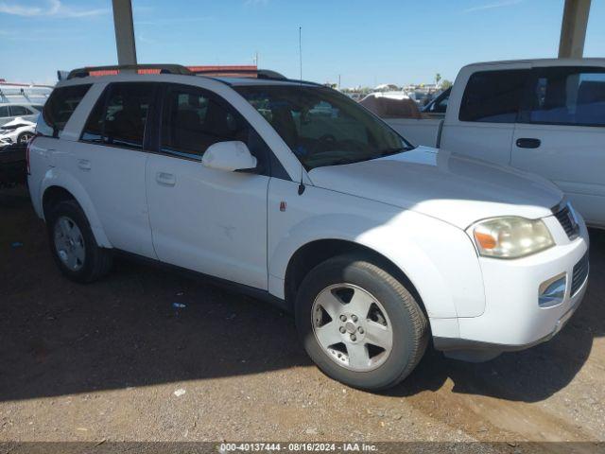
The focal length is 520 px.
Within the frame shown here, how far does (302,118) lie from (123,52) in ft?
25.4

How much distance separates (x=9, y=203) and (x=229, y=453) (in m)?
7.22

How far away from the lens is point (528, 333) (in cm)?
254

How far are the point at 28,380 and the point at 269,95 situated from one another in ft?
7.87

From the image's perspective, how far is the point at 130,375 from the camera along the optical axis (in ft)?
10.6

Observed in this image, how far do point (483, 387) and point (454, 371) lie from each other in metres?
0.22

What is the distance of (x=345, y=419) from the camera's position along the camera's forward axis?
110 inches

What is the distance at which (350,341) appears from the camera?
2955 mm

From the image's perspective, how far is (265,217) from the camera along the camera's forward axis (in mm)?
3164

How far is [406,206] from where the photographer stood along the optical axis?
2697 millimetres

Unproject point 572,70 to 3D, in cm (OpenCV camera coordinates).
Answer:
(253, -147, 488)

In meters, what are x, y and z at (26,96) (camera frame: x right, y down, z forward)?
(-11.45, -5.40, 21.59)

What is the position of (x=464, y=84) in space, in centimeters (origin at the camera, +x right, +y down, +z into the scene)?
(168, -148, 539)

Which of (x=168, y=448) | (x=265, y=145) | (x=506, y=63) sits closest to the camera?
(x=168, y=448)

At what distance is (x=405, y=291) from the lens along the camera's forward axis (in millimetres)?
2688

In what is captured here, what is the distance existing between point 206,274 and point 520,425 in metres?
2.15

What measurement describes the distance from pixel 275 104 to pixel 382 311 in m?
1.62

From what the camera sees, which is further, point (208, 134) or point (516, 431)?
point (208, 134)

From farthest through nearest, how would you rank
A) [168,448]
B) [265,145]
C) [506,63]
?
[506,63]
[265,145]
[168,448]

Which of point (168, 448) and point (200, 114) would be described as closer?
point (168, 448)

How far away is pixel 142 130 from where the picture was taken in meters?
3.89

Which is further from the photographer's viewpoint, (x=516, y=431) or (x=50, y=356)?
(x=50, y=356)

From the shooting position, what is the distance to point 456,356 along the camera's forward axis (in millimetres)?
2719
